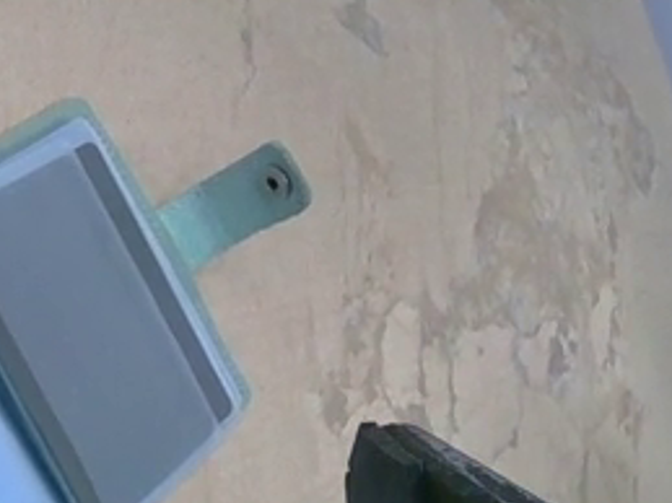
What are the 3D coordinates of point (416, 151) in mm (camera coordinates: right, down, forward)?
(30, -41, 474)

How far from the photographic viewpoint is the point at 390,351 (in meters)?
0.415

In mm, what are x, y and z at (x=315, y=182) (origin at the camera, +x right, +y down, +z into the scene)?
(-9, -24, 407)

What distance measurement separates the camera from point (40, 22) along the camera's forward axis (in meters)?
0.316

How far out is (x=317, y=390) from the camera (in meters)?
0.373

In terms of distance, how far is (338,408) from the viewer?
1.246 ft

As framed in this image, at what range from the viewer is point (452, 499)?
11.8 cm

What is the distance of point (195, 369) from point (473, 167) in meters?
0.232

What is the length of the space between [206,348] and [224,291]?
38 millimetres

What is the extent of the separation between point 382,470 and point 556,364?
38.9cm

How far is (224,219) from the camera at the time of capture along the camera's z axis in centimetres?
33.1

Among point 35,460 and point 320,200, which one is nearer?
point 35,460

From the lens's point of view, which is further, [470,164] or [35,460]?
[470,164]

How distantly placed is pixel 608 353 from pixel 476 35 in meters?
0.162

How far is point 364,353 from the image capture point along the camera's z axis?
1.318 ft

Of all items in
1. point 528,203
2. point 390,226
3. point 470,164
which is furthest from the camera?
point 528,203

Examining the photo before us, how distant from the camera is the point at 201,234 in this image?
33.5 cm

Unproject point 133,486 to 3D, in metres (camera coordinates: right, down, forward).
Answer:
(-0.050, 0.059, 0.276)

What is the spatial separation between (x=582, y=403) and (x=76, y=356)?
311mm

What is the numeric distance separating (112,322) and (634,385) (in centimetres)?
35.7

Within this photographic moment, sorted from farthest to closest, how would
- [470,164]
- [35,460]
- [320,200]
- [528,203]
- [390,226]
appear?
[528,203] > [470,164] > [390,226] > [320,200] > [35,460]

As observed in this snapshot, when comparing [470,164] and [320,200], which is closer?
[320,200]

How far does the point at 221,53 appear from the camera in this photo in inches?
15.11
